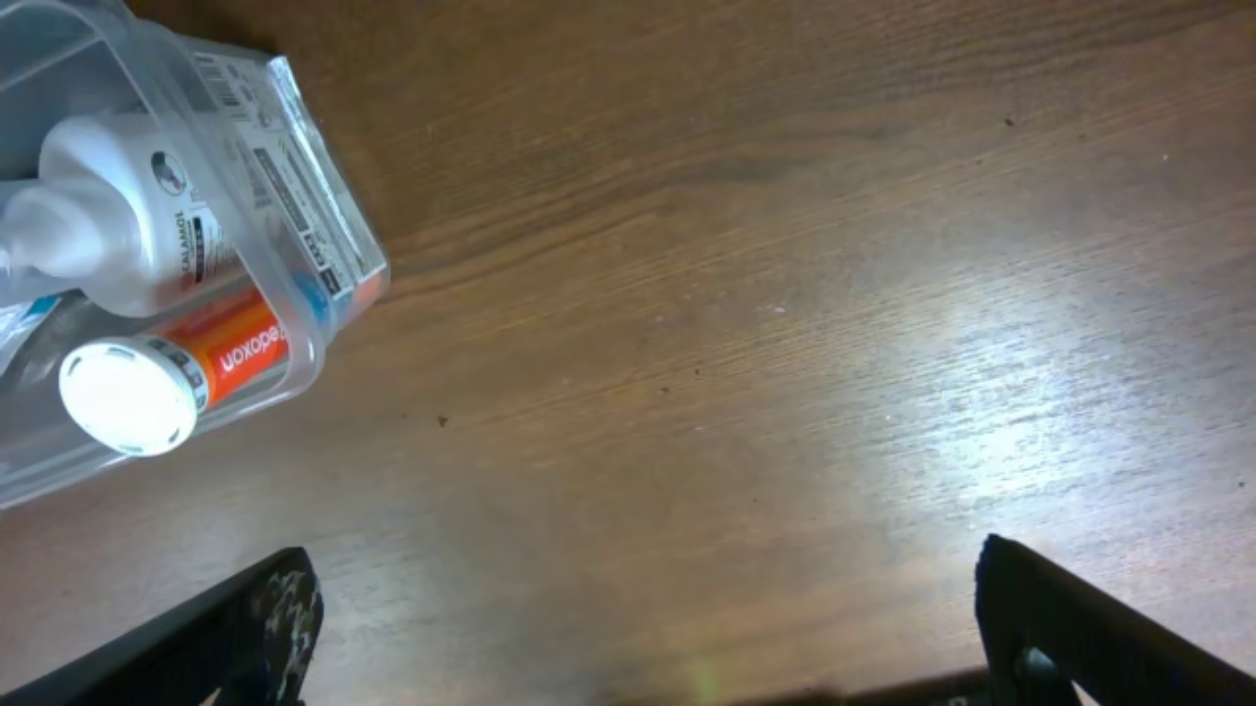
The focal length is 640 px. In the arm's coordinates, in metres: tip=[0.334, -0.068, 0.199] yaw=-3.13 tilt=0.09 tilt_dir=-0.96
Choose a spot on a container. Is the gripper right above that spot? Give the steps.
Container: pixel (93, 61)
Spot straight below the gripper: (647, 267)
Offset right in the picture ≈ -0.176 m
Offset up in the picture ≈ 0.081 m
Picture right, in the arm's axes = (cos(yaw), sin(yaw)) = (cos(-3.13), sin(-3.13)) = (-1.000, -0.012)
Picture up, in the arm's axes = (-sin(yaw), cos(yaw)) = (0.012, -1.000)
Move = offset right × picture right + offset up × picture up = -0.176 × (-1.000, -0.012) + 0.081 × (0.012, -1.000) = (0.177, -0.079) m
Goal = tip + move = (0.334, -0.068) + (0.177, -0.079) = (0.511, -0.147) m
Distance to move = √(0.177² + (-0.079)²) = 0.194 m
Lined up (within 0.02 m)? 0.194 ≥ 0.02, so no
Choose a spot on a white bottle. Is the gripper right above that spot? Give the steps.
White bottle: pixel (110, 228)
Spot straight below the gripper: (647, 267)
Offset right in the picture ≈ -0.159 m
Offset up in the picture ≈ 0.034 m
Picture right, in the arm's axes = (cos(yaw), sin(yaw)) = (cos(-3.13), sin(-3.13)) = (-1.000, -0.012)
Picture up, in the arm's axes = (-sin(yaw), cos(yaw)) = (0.012, -1.000)
Move = offset right × picture right + offset up × picture up = -0.159 × (-1.000, -0.012) + 0.034 × (0.012, -1.000) = (0.159, -0.032) m
Goal = tip + move = (0.334, -0.068) + (0.159, -0.032) = (0.493, -0.100) m
Distance to move = √(0.159² + (-0.032)²) = 0.162 m
Lined up (within 0.02 m)? 0.162 ≥ 0.02, so no
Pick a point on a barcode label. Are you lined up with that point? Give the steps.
Barcode label: pixel (207, 65)
Spot straight below the gripper: (647, 267)
Offset right in the picture ≈ -0.149 m
Offset up in the picture ≈ 0.081 m
Picture right, in the arm's axes = (cos(yaw), sin(yaw)) = (cos(-3.13), sin(-3.13)) = (-1.000, -0.012)
Picture up, in the arm's axes = (-sin(yaw), cos(yaw)) = (0.012, -1.000)
Move = offset right × picture right + offset up × picture up = -0.149 × (-1.000, -0.012) + 0.081 × (0.012, -1.000) = (0.150, -0.079) m
Goal = tip + move = (0.334, -0.068) + (0.150, -0.079) = (0.484, -0.147) m
Distance to move = √(0.150² + (-0.079)²) = 0.170 m
Lined up (within 0.02 m)? 0.170 ≥ 0.02, so no
